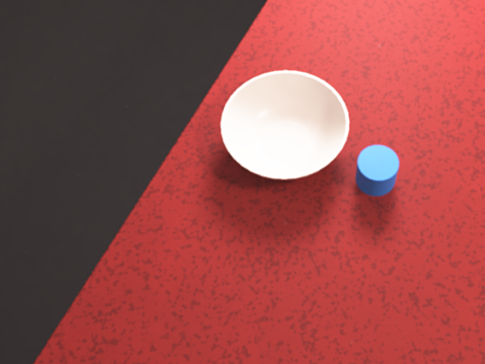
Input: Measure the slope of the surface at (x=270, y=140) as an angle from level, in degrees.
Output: 0
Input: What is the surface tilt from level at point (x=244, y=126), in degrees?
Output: 43
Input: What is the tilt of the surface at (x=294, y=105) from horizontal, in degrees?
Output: 38
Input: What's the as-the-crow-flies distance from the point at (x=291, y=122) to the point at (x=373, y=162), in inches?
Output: 5
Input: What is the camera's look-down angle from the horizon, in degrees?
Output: 61
